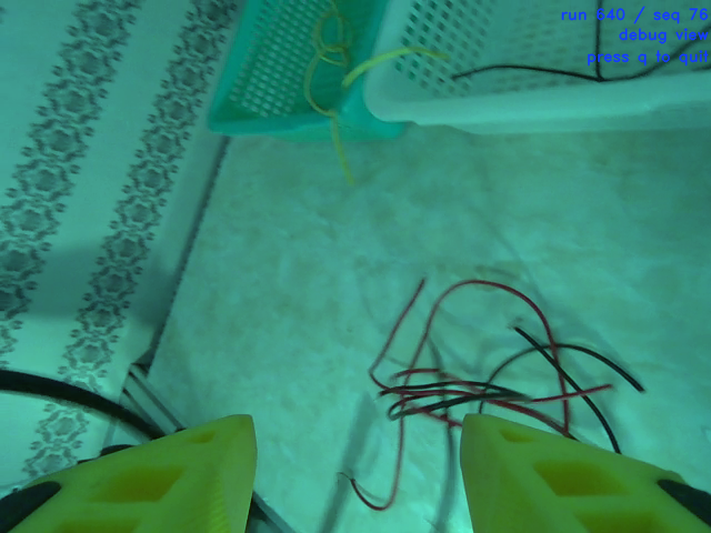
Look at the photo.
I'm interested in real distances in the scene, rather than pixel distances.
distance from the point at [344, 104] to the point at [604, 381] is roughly 273mm
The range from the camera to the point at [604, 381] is 274mm.
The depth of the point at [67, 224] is 637mm.
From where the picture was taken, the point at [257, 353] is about 515mm away.
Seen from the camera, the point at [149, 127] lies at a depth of 689mm.
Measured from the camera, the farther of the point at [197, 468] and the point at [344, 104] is the point at [344, 104].
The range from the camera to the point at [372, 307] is 416mm.
